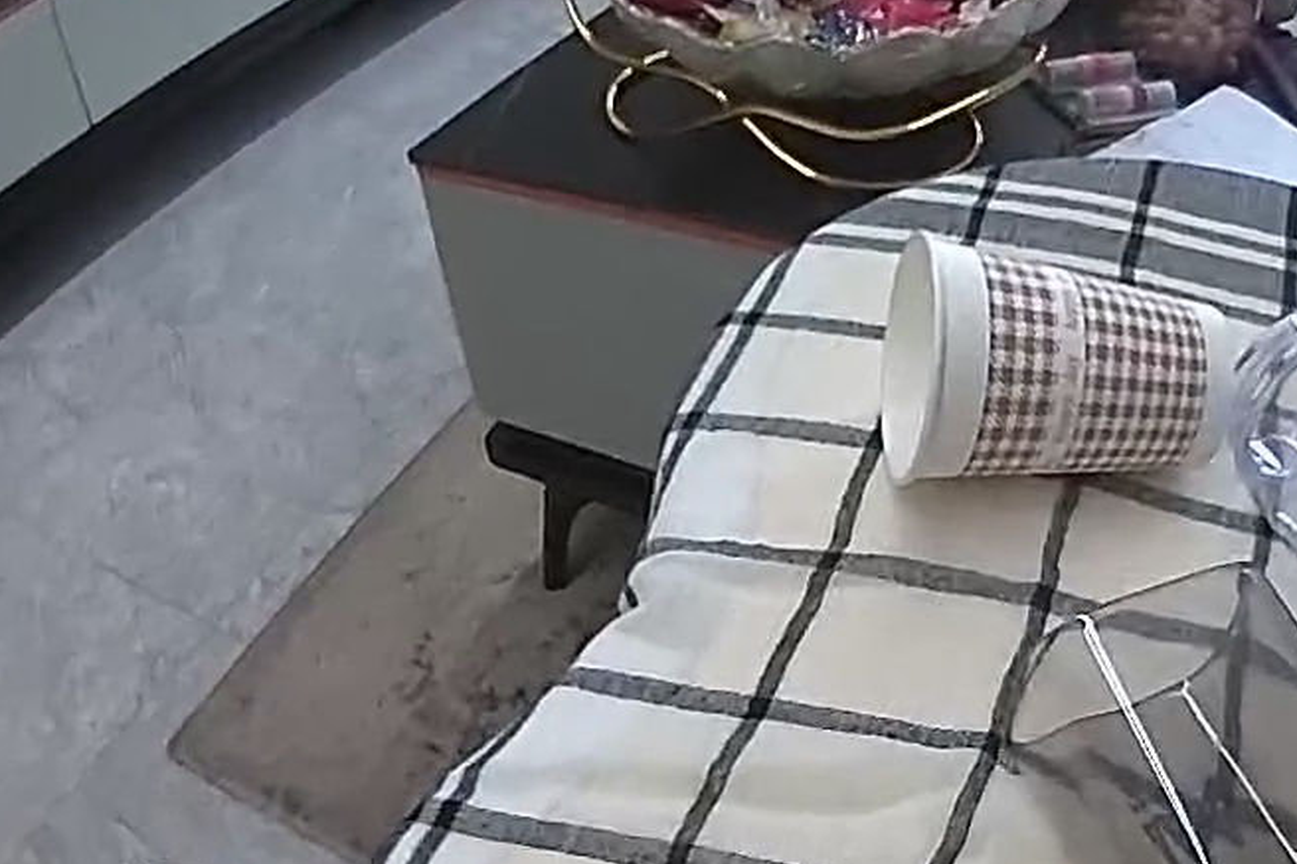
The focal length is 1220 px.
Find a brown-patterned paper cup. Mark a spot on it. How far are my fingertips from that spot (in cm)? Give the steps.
Where the fingertips would meet: at (736, 858), depth ≈ 13.1 cm
Brown-patterned paper cup: at (1009, 362), depth ≈ 31.1 cm
Forward = object depth - fingertip depth = 31.1 - 13.1 = 18.0 cm
Right of the fingertips ≈ 7.1 cm
Down from the fingertips ≈ -8.2 cm
Total distance = √(forward² + right² + down²) = √(18.0² + 7.1² + (-8.2)²) = 21.0 cm
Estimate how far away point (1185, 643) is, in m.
0.27
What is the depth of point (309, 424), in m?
1.14
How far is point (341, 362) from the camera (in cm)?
120.7
